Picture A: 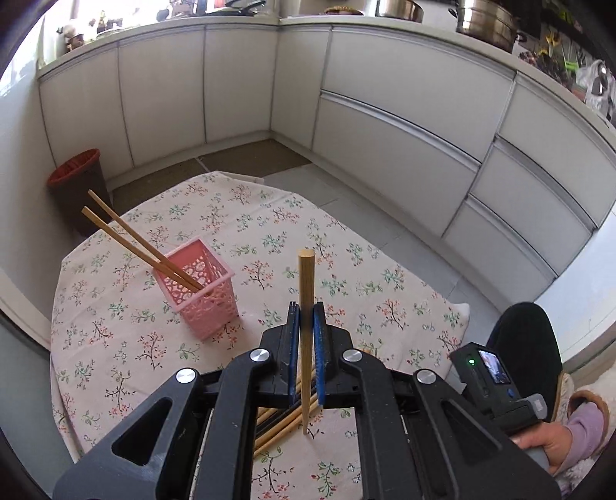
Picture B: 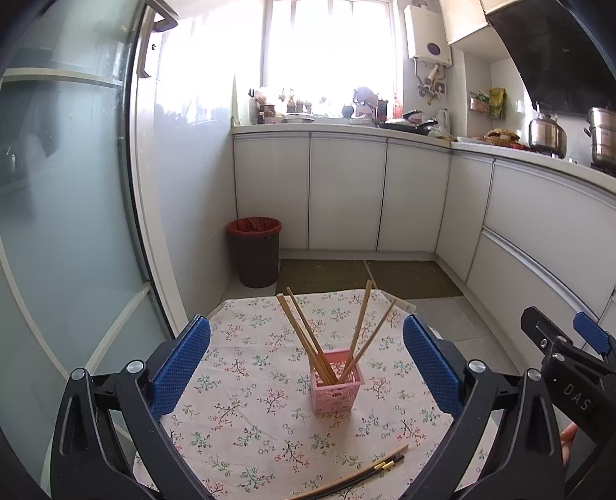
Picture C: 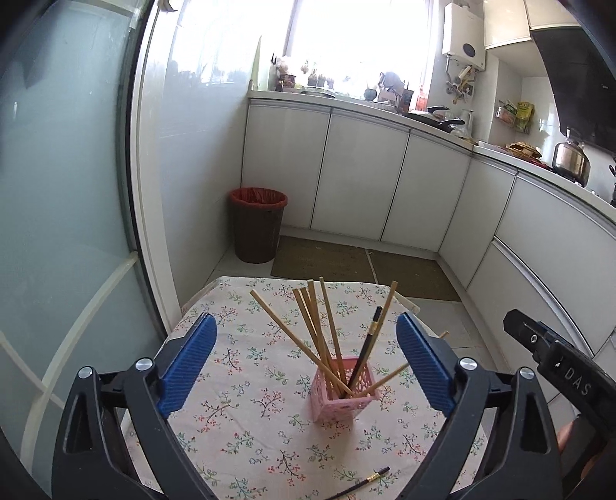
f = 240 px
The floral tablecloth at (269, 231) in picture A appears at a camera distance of 43.5 cm.
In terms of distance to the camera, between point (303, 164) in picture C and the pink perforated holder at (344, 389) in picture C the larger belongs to point (303, 164) in picture C.
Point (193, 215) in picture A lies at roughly 43.2 cm from the camera.
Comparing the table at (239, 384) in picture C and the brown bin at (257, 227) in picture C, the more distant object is the brown bin.
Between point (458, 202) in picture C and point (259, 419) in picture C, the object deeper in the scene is point (458, 202) in picture C.
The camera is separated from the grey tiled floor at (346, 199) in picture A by 101.0 cm.
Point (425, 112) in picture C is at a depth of 113.2 cm.
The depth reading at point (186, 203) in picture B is 71.4 cm.
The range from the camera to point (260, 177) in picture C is 116.4 cm.
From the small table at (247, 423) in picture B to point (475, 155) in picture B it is 132.3 cm.
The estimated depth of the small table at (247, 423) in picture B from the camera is 32.0 cm.
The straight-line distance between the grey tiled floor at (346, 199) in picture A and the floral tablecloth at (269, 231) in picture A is 65.0 cm.
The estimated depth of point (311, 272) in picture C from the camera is 111.0 cm.
